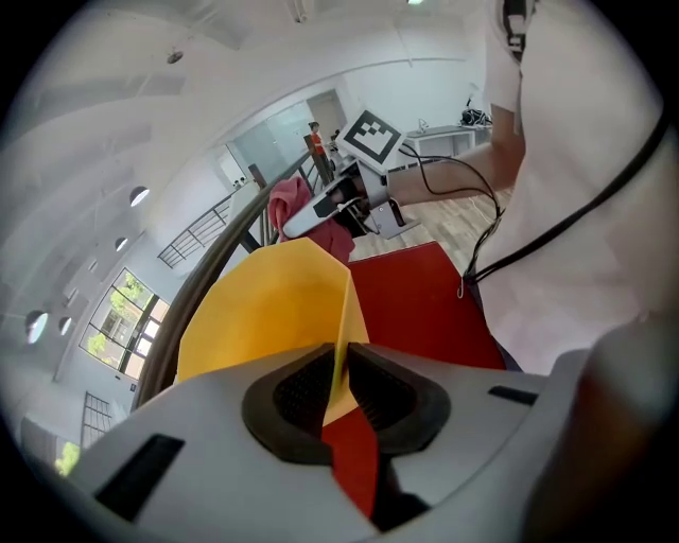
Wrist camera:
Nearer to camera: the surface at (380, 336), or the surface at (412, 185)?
The surface at (412, 185), it seems.
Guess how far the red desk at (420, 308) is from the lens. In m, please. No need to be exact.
Its depth is about 0.36 metres.
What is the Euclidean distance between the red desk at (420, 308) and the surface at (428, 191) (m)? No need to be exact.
Around 0.27 metres.
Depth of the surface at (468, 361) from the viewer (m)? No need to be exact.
About 0.24 metres from the camera.
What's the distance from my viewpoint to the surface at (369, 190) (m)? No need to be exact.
I'd say 0.18 metres.
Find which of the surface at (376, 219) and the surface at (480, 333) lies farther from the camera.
The more distant is the surface at (480, 333).
